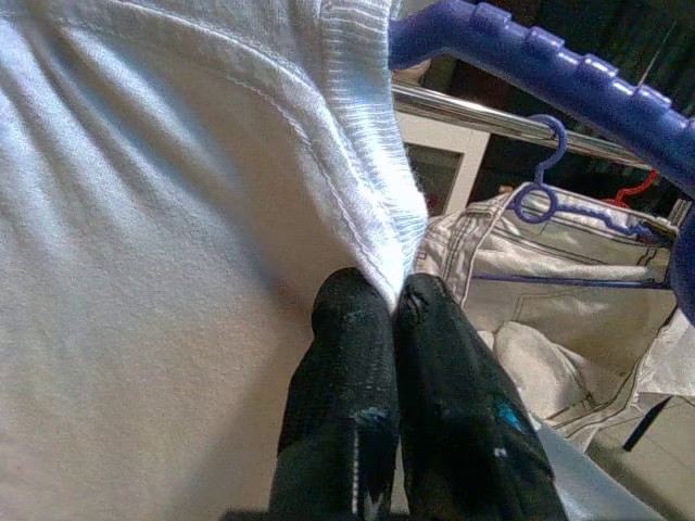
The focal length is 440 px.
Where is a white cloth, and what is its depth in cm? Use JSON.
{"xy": [604, 330], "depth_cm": 51.8}
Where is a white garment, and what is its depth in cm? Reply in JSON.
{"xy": [203, 157], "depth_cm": 9.8}
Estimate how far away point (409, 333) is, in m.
0.073
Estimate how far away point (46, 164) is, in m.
0.106
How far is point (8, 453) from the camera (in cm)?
12.1
